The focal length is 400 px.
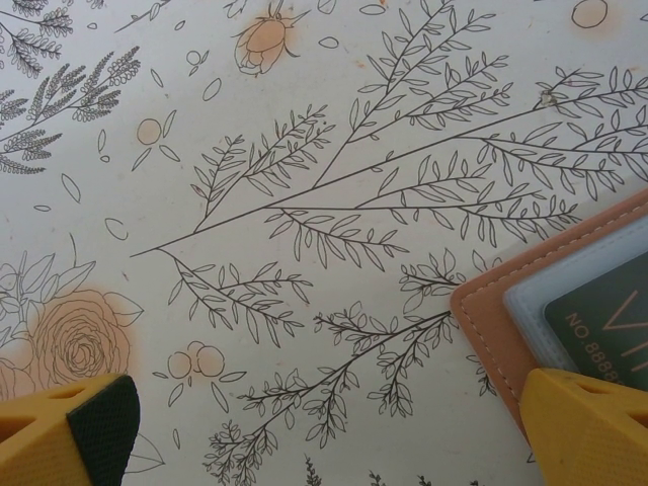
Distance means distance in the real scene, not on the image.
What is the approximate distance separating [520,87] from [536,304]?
58mm

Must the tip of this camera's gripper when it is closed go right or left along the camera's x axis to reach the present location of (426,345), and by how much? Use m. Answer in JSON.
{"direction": "right", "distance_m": 0.026}

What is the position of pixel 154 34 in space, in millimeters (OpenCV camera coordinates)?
(-57, -72, 136)

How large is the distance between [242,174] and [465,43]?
0.074m

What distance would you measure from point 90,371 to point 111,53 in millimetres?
110

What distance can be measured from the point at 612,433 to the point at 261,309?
0.084m

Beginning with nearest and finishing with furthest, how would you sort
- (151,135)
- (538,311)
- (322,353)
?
1. (538,311)
2. (322,353)
3. (151,135)

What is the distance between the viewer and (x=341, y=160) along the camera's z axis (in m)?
0.116

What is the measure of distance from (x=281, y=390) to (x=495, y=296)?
6.3 cm

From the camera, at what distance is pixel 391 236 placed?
0.361 feet

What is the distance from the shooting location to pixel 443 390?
0.338ft

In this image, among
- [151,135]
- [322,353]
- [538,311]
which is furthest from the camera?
[151,135]

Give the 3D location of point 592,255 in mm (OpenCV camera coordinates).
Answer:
(63, 3, 91)

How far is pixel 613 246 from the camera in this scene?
9.0 cm

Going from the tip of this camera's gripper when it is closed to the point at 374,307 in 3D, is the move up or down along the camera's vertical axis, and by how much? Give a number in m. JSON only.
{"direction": "up", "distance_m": 0.017}

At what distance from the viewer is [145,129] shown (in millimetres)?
133

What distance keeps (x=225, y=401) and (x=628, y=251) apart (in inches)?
4.37

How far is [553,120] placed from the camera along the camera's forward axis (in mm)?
103

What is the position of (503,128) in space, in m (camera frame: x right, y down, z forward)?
(0.049, -0.031, 0.106)

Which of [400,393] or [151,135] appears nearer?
[400,393]

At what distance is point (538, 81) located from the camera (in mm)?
105

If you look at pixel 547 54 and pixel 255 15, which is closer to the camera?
pixel 547 54

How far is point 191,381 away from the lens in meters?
0.120

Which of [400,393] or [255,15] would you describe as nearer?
[400,393]

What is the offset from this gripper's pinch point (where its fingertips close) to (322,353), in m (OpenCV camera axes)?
(-0.001, -0.004, 0.018)

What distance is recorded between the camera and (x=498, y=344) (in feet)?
0.322

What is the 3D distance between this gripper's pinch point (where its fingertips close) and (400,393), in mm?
24
